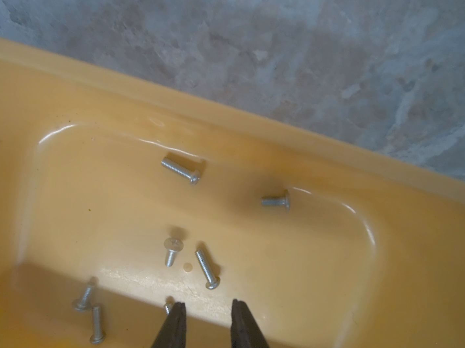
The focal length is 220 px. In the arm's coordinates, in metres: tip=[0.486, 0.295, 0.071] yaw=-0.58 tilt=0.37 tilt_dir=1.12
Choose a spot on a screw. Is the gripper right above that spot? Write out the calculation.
Screw: at (212, 284)
Where the gripper would land: (213, 266)
Offset right in the picture ≈ 0.000 m
Offset up in the picture ≈ -0.011 m
Picture right, in the arm's axes = (cos(yaw), sin(yaw)) = (cos(-0.58), sin(-0.58)) = (0.836, -0.548)
Picture up, in the arm's axes = (-sin(yaw), cos(yaw)) = (0.548, 0.836)
Move = offset right × picture right + offset up × picture up = 0.000 × (0.836, -0.548) + (-0.011) × (0.548, 0.836) = (-0.006, -0.009) m
Goal = tip + move = (0.486, 0.295) + (-0.006, -0.009) = (0.480, 0.286) m
Distance to move = √((-0.006)² + (-0.009)²) = 0.011 m
Lined up (within 0.02 m)? 0.011 < 0.02, so yes
